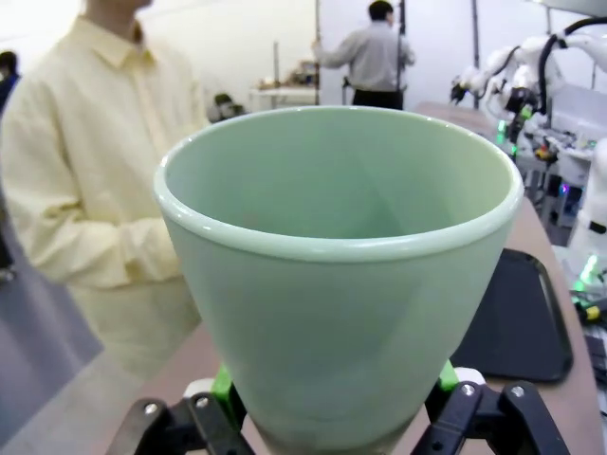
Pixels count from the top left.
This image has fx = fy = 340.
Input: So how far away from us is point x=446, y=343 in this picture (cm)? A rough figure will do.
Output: 7 centimeters
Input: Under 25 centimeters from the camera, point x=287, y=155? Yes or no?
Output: Yes
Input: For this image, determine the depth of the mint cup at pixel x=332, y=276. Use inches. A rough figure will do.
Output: 2 inches
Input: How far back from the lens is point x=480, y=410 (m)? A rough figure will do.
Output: 0.08 meters
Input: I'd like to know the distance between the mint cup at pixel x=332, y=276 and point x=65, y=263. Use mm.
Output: 614 millimeters
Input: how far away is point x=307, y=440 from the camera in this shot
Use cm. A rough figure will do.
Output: 9 centimeters
